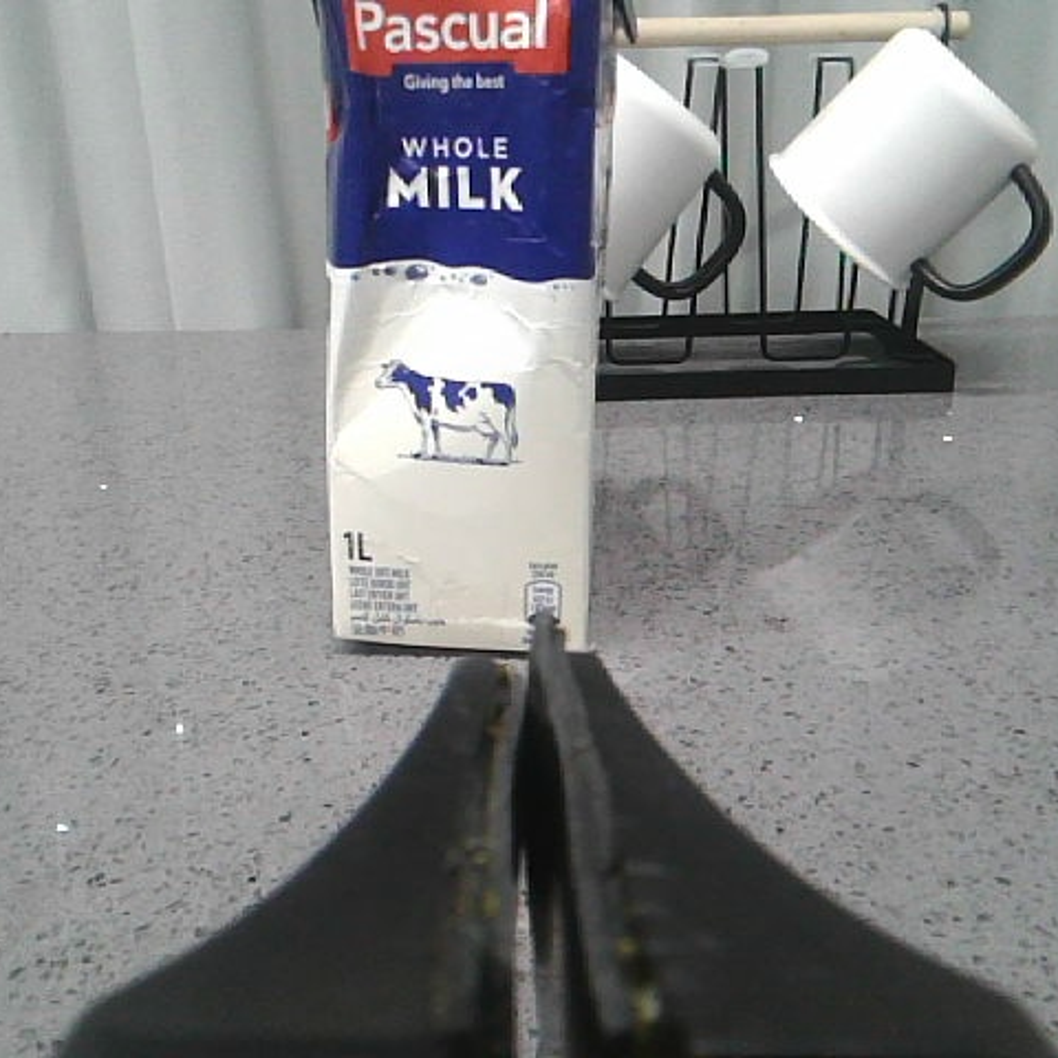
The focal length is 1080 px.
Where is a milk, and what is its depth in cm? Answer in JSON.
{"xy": [466, 331], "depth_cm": 28.0}
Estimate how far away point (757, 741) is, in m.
0.275
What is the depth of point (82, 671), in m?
0.315
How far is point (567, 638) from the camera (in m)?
0.309
